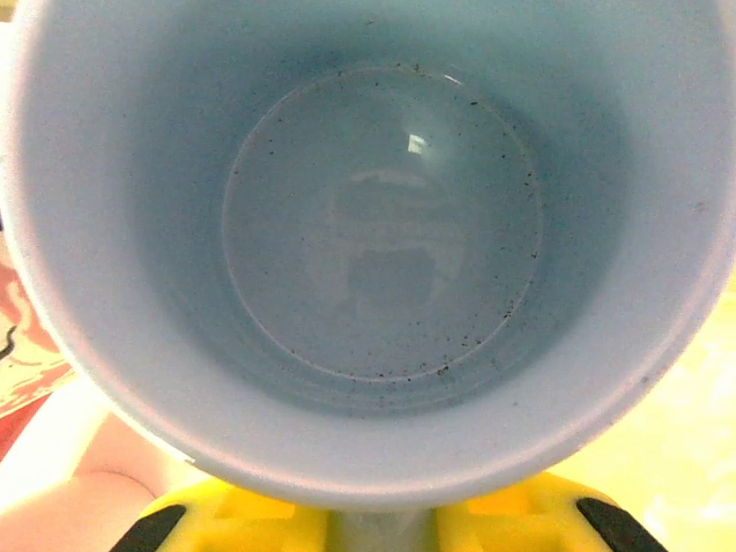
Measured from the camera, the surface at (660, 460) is 189 mm away.
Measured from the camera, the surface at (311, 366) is 119 mm away.
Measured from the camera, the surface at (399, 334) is 122 mm away.
